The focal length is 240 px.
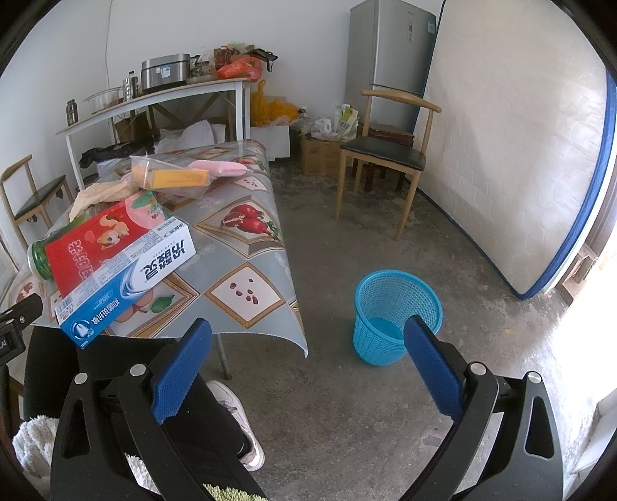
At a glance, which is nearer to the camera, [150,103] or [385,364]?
[385,364]

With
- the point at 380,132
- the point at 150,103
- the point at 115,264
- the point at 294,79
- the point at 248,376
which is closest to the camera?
the point at 115,264

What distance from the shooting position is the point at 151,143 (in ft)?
4.033

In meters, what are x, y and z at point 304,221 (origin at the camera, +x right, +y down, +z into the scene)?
(-0.008, -0.178, 1.245)

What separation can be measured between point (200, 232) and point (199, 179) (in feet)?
0.406

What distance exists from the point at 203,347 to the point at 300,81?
8.039 ft

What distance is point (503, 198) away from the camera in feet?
3.044

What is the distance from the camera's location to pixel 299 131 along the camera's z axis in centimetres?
174.7

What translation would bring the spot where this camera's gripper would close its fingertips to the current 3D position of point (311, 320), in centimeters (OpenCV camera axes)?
(2.0, 18.5, 65.1)

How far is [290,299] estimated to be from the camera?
0.276m

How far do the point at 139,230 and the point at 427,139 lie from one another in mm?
1320

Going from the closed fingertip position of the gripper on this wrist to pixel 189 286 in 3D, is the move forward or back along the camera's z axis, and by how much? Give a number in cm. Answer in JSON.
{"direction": "forward", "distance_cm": 11.5}

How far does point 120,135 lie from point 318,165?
1.695 metres

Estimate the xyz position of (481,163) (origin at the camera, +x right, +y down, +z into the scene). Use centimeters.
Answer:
(103.9, -54.1, 103.8)

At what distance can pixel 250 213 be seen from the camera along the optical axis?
1.202 ft

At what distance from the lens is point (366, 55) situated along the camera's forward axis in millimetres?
1403

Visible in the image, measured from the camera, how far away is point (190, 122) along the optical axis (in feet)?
5.256

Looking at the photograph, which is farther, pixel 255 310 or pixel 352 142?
pixel 352 142

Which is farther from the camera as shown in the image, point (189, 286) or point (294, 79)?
point (294, 79)

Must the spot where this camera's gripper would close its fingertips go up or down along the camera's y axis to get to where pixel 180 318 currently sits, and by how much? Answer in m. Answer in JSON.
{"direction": "down", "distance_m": 0.028}

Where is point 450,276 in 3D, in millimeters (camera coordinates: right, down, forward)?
(683, 100, 972)

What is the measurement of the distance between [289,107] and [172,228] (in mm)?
2038

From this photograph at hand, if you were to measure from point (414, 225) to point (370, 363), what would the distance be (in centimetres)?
92.4

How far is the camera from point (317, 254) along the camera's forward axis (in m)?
1.044

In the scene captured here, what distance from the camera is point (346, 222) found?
49.51 inches

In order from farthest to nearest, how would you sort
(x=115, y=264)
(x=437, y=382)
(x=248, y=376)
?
(x=248, y=376), (x=115, y=264), (x=437, y=382)

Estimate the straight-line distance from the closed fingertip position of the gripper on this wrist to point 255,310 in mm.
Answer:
110
